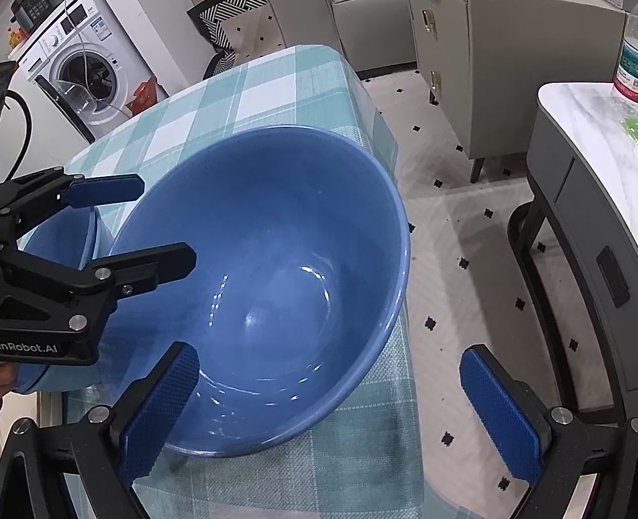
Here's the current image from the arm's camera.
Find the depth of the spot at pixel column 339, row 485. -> 14.2 centimeters
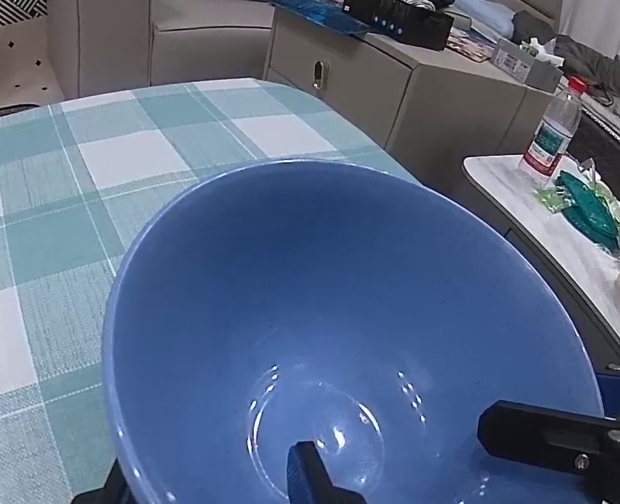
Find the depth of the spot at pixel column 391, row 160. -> 42.8 centimeters
